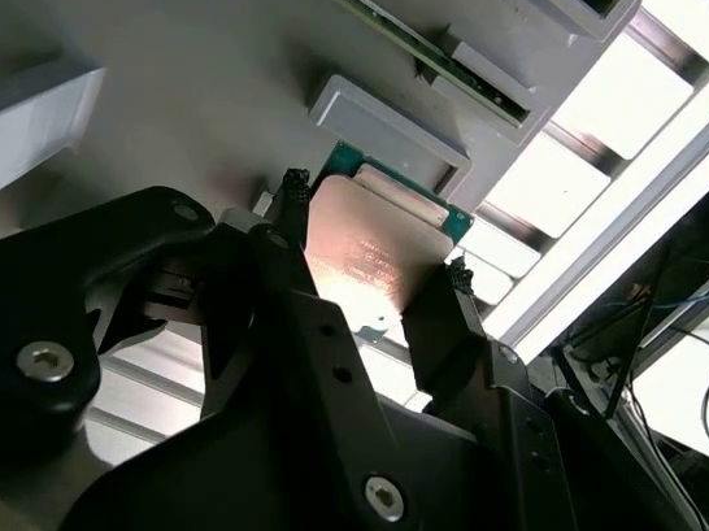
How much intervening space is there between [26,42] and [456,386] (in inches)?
6.95

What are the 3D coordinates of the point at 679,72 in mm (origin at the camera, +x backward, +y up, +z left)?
(-189, 68, -115)

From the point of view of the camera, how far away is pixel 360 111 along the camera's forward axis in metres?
0.17

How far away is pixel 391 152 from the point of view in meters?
0.18

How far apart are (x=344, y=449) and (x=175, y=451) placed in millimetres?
21

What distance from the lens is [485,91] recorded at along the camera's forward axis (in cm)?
16.1

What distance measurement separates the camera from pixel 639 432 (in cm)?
105.4

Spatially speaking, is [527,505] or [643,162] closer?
[527,505]

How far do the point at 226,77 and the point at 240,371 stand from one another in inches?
4.80

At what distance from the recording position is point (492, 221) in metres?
0.22

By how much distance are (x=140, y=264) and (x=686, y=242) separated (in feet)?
4.38

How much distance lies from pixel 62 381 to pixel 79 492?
0.01 meters

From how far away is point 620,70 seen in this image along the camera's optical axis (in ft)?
0.61

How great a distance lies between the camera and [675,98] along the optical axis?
0.19 metres

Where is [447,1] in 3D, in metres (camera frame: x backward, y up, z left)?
(-0.166, 0.083, -0.029)

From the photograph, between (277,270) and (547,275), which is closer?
(277,270)

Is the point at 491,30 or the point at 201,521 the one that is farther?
the point at 491,30

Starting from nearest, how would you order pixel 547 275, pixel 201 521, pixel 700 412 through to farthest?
pixel 201 521 < pixel 547 275 < pixel 700 412

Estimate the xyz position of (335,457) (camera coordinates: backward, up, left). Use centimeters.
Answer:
(-6.3, -2.4, 0.2)

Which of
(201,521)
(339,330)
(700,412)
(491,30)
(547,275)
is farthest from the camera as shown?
(700,412)

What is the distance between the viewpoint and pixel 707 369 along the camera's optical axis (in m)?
1.22

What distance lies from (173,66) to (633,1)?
0.464 ft

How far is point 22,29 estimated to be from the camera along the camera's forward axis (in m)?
0.17
